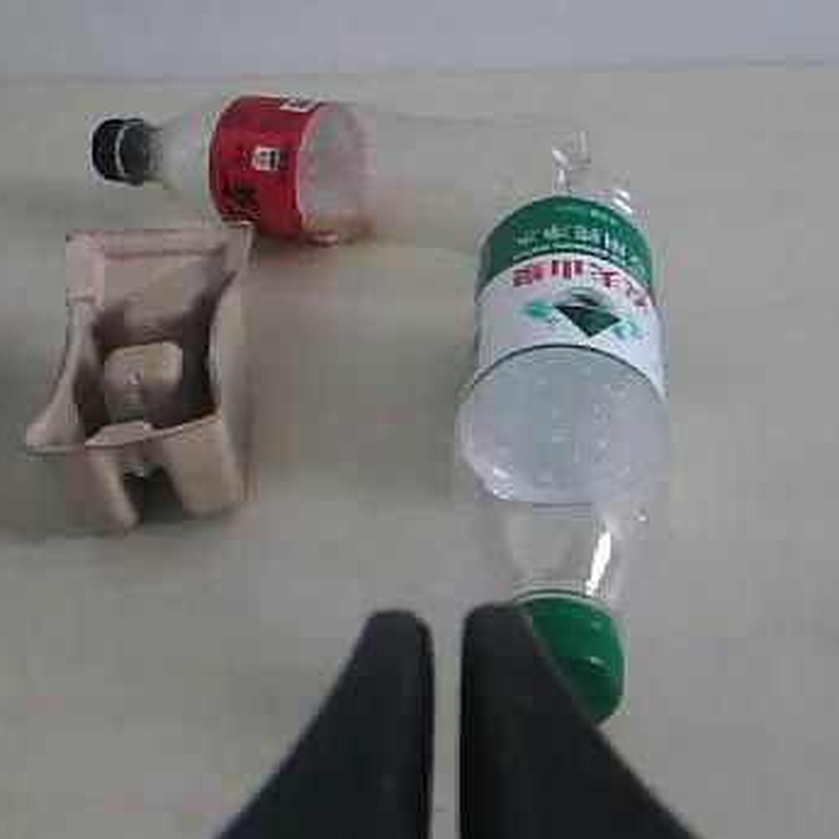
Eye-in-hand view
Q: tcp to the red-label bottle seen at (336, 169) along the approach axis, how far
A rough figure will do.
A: About 41 centimeters
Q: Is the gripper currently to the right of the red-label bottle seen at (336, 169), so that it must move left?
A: Yes
